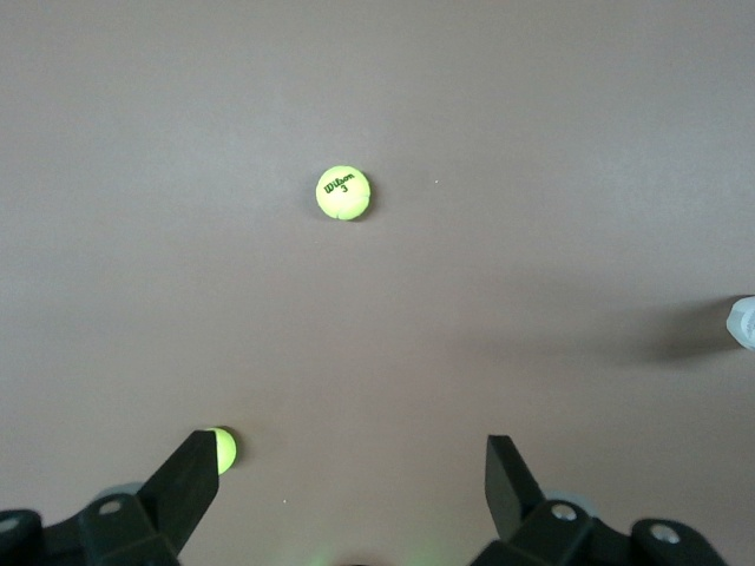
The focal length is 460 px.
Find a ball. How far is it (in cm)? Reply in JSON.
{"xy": [342, 193], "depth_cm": 56.4}
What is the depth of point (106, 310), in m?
0.679
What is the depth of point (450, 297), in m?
0.638
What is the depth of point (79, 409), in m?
0.708
